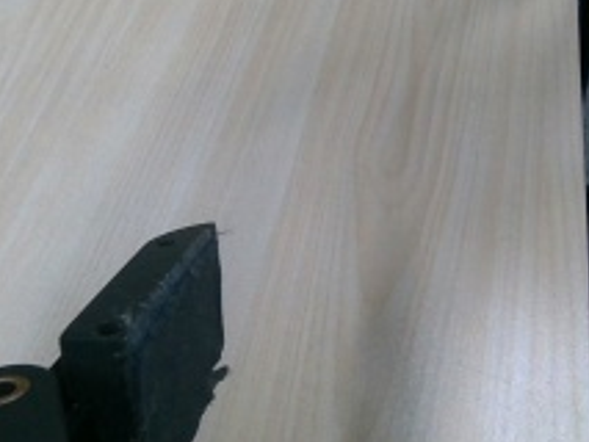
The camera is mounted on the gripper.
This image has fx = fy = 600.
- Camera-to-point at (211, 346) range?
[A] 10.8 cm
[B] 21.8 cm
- A
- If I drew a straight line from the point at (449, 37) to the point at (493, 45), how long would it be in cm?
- 1.9 cm
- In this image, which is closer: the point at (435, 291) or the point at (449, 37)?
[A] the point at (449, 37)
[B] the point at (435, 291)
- B
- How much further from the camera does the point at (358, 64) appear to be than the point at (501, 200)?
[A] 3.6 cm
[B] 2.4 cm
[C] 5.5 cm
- A
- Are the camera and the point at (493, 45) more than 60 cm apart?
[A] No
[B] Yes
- A
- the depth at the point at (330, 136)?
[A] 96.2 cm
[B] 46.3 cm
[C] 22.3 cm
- C
